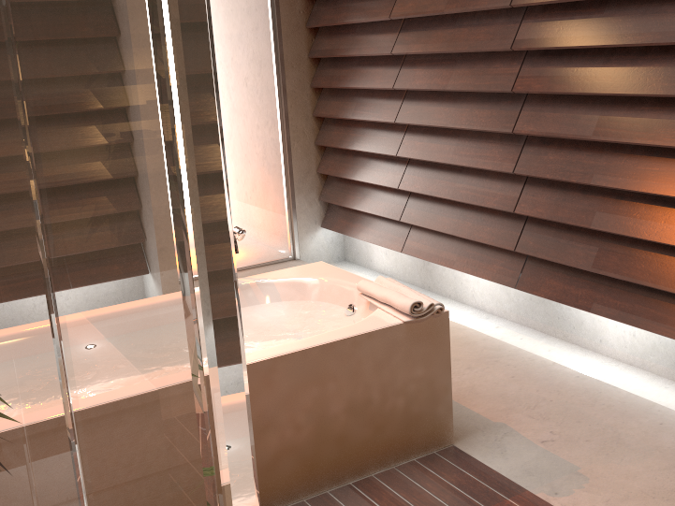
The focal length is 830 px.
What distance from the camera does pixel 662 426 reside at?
2.96 meters

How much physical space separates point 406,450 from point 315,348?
554 millimetres

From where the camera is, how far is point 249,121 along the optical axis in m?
5.31

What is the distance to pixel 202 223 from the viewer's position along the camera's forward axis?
13.1 inches

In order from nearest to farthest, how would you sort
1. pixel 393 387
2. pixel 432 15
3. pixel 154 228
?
pixel 154 228 → pixel 393 387 → pixel 432 15

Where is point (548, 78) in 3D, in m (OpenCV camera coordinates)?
(0.92, -0.77, 3.61)

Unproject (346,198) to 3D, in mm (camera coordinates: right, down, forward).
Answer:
(61, -350, 5336)

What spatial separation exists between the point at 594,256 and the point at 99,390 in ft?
11.3

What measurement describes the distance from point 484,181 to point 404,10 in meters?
1.04

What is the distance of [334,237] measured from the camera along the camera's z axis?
5.75 m

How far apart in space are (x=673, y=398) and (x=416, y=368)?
1230 millimetres

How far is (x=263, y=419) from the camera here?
2.53 metres

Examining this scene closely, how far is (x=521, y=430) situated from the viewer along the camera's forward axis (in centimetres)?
300

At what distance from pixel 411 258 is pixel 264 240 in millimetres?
1039

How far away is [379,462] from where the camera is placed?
110 inches

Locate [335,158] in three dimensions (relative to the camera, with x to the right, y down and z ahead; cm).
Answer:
(-1, -62, 543)

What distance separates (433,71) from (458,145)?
16.5 inches

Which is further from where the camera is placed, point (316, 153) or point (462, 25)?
point (316, 153)

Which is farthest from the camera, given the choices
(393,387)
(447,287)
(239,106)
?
(239,106)

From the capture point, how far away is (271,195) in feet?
18.0

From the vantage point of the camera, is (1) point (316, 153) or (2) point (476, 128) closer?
(2) point (476, 128)

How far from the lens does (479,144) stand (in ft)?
13.6

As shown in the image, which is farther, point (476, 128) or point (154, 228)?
point (476, 128)
